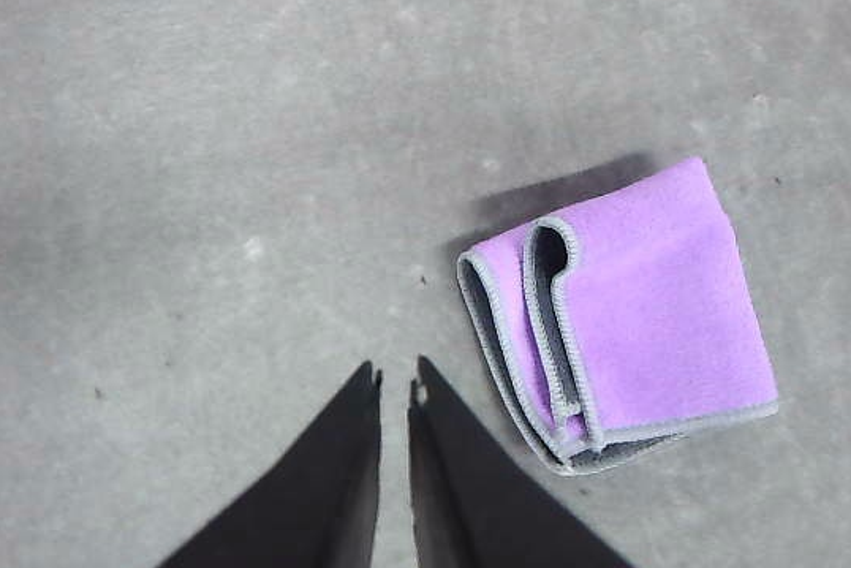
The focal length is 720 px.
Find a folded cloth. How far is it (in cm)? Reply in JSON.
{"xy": [628, 309], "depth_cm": 35.7}
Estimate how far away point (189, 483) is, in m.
0.297
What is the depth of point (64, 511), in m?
0.283
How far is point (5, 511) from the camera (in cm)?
27.8
